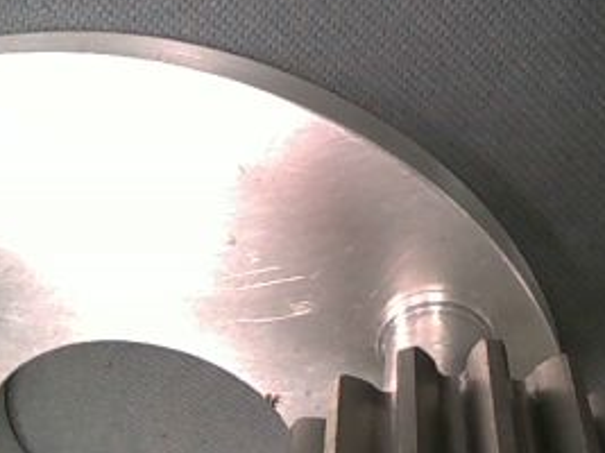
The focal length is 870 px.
The image puts the short peg at pixel (438, 311) at a depth of eleven centimetres.
Seen from the camera, the point at (508, 28) lies at a depth of ten centimetres.
The point at (71, 451) appears at a camera distance of fifteen centimetres.
